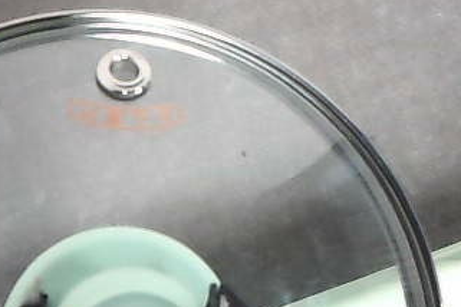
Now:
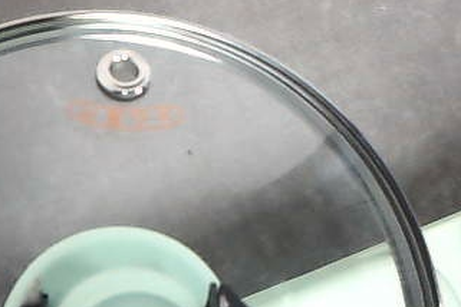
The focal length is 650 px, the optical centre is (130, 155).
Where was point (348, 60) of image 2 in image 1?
[404, 66]
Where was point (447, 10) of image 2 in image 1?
out of view
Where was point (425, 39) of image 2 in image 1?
out of view
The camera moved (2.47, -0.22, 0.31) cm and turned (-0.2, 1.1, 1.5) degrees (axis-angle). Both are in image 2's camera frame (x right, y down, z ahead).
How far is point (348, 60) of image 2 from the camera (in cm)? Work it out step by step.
In image 1: (404, 66)
Lens distortion: small
With the camera's turn undone = (404, 66) rotated by (0.2, -1.1, -1.5) degrees = (387, 57)
Disparity in x = 387 - 348 = 39 px
Pixels from centre = 387 - 130 = 257 px
Depth = (focal length × move right - pixels from centre × move ahead) / disparity = (650 × 2.47 - 257 × 0.31) / 39 = (1605.5 - 79.67) / 39 = 1525.83 / 39 = 39.1 cm
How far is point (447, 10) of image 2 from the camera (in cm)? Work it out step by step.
In image 1: out of view, so can't triangulate
Depth ≈ 41.5 cm
